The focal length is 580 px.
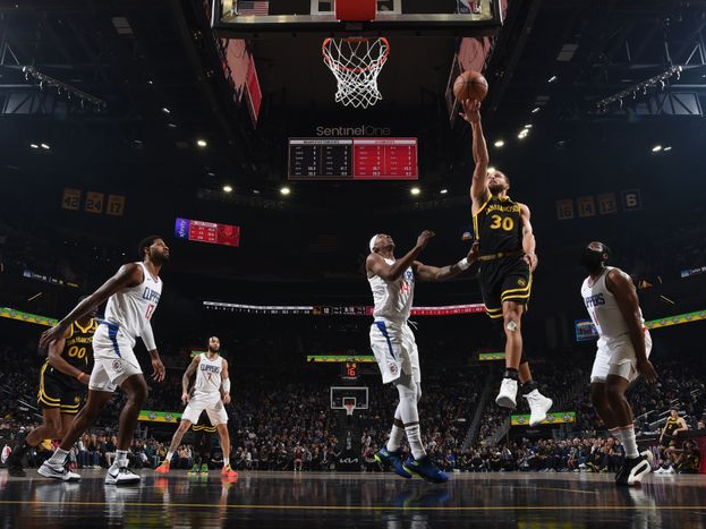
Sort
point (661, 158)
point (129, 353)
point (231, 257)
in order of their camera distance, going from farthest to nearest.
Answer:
point (231, 257)
point (661, 158)
point (129, 353)

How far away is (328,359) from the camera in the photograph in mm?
29931

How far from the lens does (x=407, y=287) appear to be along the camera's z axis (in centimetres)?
573

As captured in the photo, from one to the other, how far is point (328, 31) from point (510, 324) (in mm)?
4114

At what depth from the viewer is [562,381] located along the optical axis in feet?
89.9

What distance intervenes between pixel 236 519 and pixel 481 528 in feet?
3.64

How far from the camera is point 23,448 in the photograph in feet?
21.6

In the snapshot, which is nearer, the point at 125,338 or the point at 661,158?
the point at 125,338

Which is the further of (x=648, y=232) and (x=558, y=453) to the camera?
(x=648, y=232)

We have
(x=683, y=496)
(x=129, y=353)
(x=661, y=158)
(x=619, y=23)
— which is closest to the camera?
(x=683, y=496)

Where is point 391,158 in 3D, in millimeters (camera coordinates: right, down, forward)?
(1078, -3000, 16306)

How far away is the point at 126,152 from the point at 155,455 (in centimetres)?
1057

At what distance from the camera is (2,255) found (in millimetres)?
23467

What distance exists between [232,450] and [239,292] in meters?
9.58

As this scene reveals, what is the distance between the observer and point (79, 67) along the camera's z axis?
15.3 meters

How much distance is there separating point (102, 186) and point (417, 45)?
1646cm

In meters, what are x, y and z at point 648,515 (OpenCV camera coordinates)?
(1.44, 1.23, 2.88)

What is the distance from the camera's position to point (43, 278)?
24.6 m

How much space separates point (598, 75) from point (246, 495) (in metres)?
15.4

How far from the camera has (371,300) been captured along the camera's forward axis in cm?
3141

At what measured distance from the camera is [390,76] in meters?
19.4

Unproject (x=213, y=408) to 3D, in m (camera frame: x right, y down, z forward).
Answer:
(-2.28, 2.35, 9.42)

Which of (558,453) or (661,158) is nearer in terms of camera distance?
(558,453)
